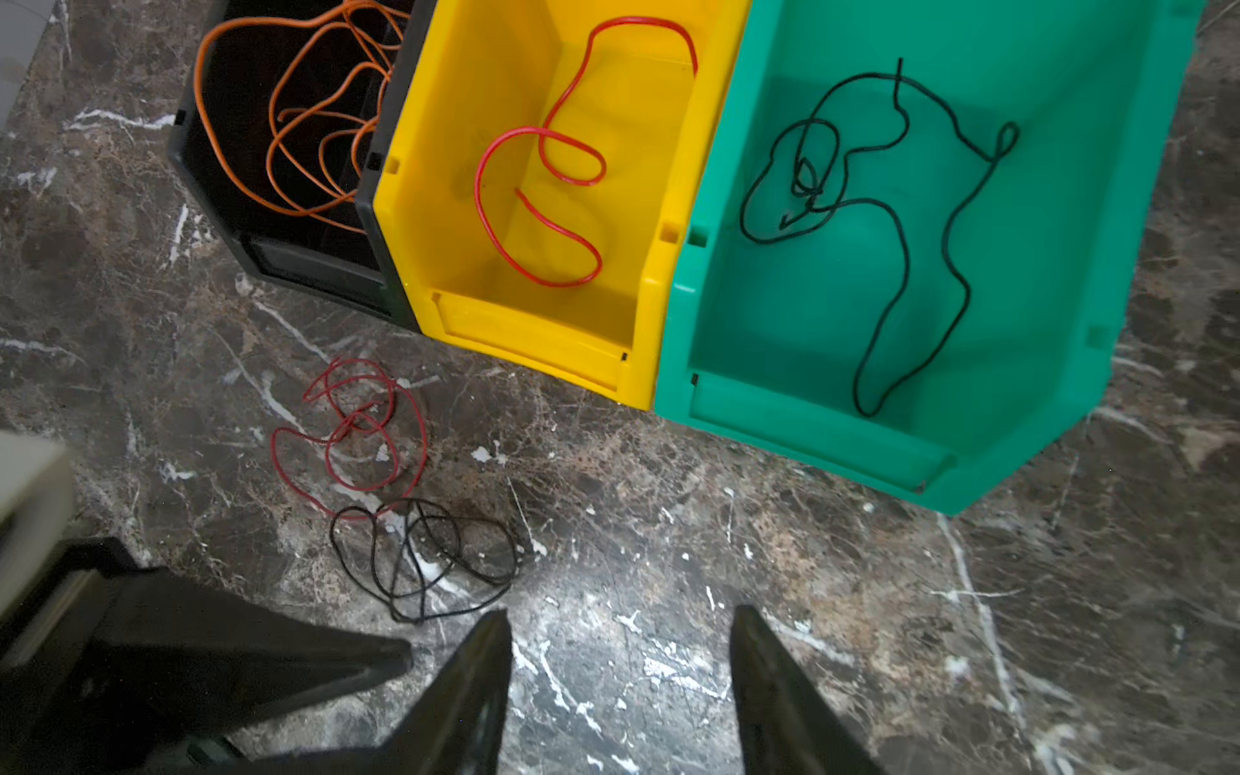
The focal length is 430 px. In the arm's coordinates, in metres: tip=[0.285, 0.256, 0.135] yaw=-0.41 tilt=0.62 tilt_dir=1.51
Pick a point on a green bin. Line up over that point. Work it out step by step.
Green bin: pixel (805, 437)
Going straight down, the gripper lands at: (674, 522)
Gap right in the image: about 0.055 m
Gap up in the image: about 0.039 m
Image right, in the arm's axes = (cos(yaw), sin(yaw)) = (cos(-0.41), sin(-0.41)) = (0.917, -0.399)
Image up, in the arm's axes = (-sin(yaw), cos(yaw)) = (0.399, 0.917)
Move = gap right * image right + gap up * image up = 0.055 * (0.917, -0.399) + 0.039 * (0.399, 0.917) = (0.066, 0.014) m
Goal = tip + move = (0.285, 0.256) + (0.066, 0.014) = (0.351, 0.270) m
Distance to move = sqrt(0.066^2 + 0.014^2) = 0.067 m
Lined up to begin with (within 0.02 m)? 0.067 >= 0.02, so no
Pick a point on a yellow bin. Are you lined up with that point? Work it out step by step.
Yellow bin: pixel (537, 337)
Going straight down, the gripper lands at: (674, 522)
Gap right in the image: about -0.054 m
Gap up in the image: about 0.080 m
Image right, in the arm's axes = (cos(yaw), sin(yaw)) = (cos(-0.41), sin(-0.41)) = (0.917, -0.399)
Image up, in the arm's axes = (-sin(yaw), cos(yaw)) = (0.399, 0.917)
Move = gap right * image right + gap up * image up = -0.054 * (0.917, -0.399) + 0.080 * (0.399, 0.917) = (-0.018, 0.095) m
Goal = tip + move = (0.285, 0.256) + (-0.018, 0.095) = (0.267, 0.351) m
Distance to move = sqrt((-0.018)^2 + 0.095^2) = 0.097 m
Lined up (within 0.02 m)? 0.097 >= 0.02, so no
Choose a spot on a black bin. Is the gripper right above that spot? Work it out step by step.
Black bin: pixel (301, 266)
Going straight down, the gripper lands at: (674, 522)
Gap right in the image: about -0.188 m
Gap up in the image: about 0.122 m
Image right, in the arm's axes = (cos(yaw), sin(yaw)) = (cos(-0.41), sin(-0.41)) = (0.917, -0.399)
Image up, in the arm's axes = (-sin(yaw), cos(yaw)) = (0.399, 0.917)
Move = gap right * image right + gap up * image up = -0.188 * (0.917, -0.399) + 0.122 * (0.399, 0.917) = (-0.124, 0.187) m
Goal = tip + move = (0.285, 0.256) + (-0.124, 0.187) = (0.161, 0.443) m
Distance to move = sqrt((-0.124)^2 + 0.187^2) = 0.224 m
Lined up (within 0.02 m)? 0.224 >= 0.02, so no
